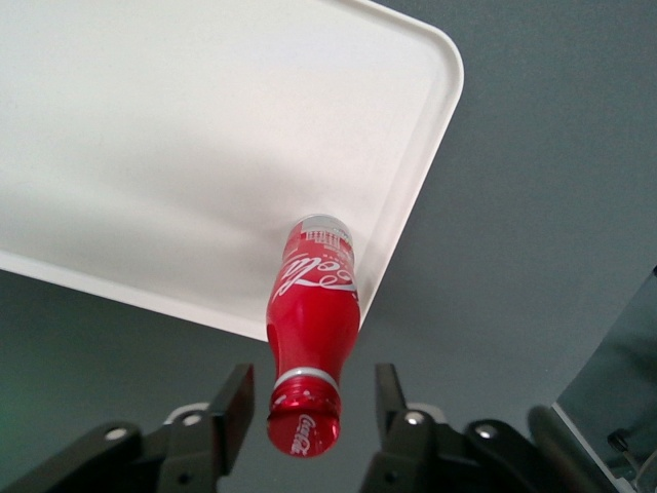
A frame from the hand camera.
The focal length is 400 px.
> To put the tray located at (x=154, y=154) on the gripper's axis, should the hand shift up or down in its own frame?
Shift up.
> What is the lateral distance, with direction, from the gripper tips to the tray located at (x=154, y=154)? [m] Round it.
That's 0.12 meters to the left.
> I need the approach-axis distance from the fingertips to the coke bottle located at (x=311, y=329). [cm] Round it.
Close to 2 centimeters.
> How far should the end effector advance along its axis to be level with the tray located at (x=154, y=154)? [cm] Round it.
Looks like 13 centimeters.
